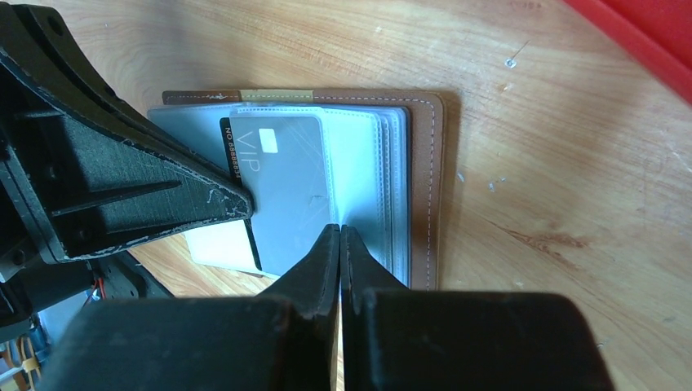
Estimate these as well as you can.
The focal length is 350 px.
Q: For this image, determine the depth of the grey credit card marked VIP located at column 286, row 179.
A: 15.6 cm
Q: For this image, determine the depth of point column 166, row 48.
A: 20.0 cm
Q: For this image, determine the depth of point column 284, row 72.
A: 15.7 cm
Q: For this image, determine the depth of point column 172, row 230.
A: 16.2 cm
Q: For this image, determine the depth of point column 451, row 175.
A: 12.8 cm
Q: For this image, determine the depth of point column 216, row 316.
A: 3.3 cm
